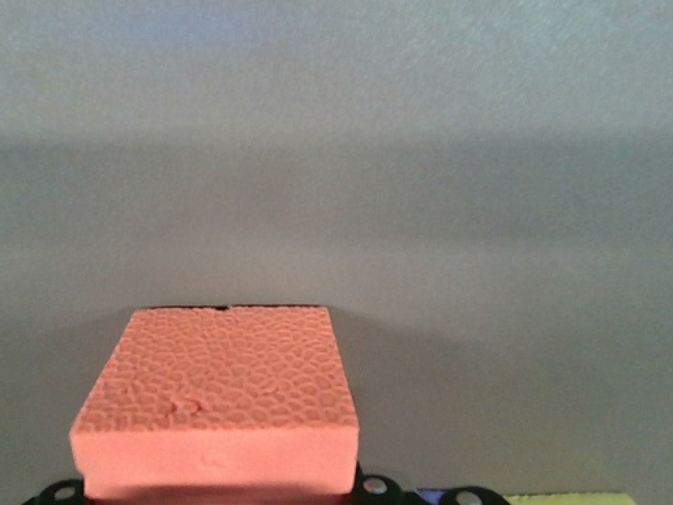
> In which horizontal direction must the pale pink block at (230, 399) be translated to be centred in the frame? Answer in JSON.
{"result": "right"}
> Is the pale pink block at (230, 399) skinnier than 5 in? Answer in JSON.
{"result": true}
